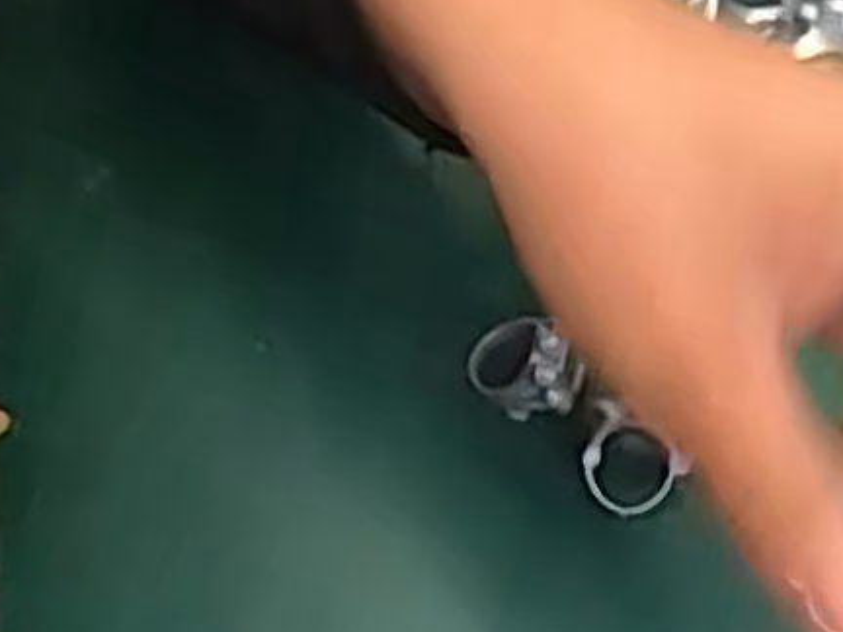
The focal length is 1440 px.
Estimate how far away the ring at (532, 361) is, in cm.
32.4
